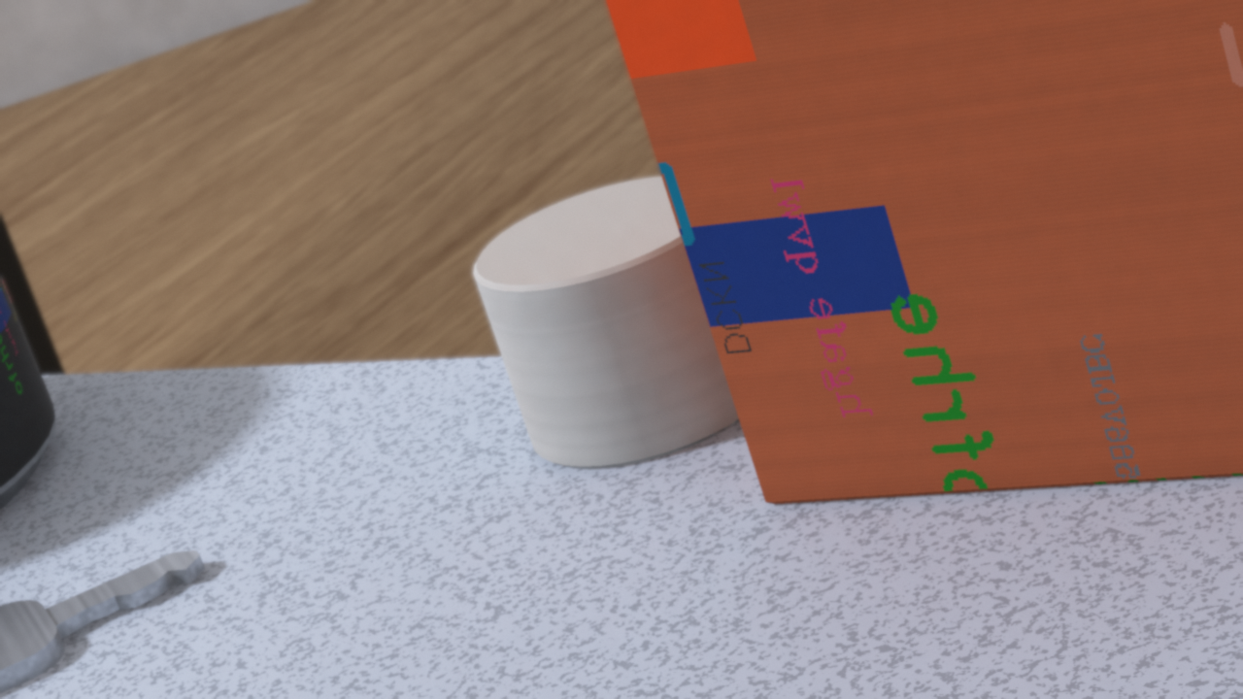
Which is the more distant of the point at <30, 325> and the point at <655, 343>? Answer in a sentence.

My answer is the point at <30, 325>.

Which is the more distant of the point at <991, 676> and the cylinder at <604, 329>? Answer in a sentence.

My answer is the cylinder at <604, 329>.

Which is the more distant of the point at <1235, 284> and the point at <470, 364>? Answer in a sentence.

My answer is the point at <470, 364>.

